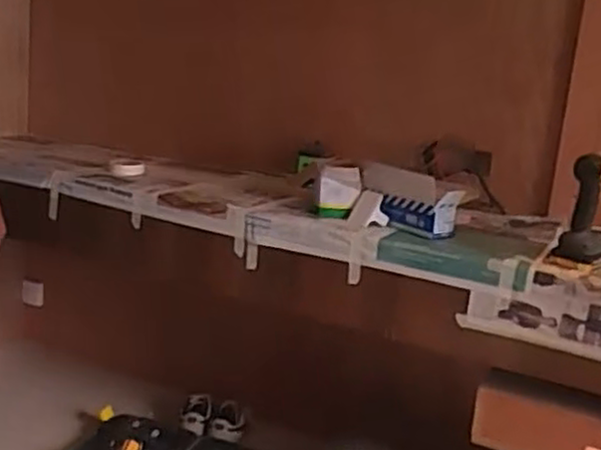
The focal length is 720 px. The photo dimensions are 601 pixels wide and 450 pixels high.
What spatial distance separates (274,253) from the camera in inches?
60.62

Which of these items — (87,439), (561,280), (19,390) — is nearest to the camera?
(561,280)

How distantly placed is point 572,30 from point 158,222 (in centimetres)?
107.0

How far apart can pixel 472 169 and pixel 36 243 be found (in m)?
1.110

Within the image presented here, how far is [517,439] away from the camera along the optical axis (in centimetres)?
141.0

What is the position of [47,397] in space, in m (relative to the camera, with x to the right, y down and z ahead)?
(-0.740, 0.506, 2.101)

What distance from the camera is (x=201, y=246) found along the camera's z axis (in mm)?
1624

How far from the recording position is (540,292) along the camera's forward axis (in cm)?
131.2

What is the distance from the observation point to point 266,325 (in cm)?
169.4

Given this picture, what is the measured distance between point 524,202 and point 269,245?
0.653m

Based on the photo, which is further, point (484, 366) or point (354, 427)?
point (354, 427)

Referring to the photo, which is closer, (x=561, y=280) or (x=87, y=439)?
(x=561, y=280)

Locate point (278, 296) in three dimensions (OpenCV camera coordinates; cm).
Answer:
(-4.8, 15.7, 159.1)

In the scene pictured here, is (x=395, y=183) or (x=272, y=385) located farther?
(x=272, y=385)

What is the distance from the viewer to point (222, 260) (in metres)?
1.613

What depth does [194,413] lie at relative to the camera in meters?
2.036

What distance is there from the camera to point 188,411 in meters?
2.038

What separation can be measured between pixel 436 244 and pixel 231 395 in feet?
2.855

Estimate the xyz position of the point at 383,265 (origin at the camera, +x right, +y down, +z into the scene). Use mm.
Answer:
(163, 79, 1424)

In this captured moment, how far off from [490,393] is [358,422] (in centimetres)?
61.6

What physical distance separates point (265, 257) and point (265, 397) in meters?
0.598

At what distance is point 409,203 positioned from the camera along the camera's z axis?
4.888 ft

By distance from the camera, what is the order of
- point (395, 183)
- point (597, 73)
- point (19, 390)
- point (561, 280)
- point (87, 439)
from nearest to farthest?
point (561, 280) → point (395, 183) → point (597, 73) → point (87, 439) → point (19, 390)
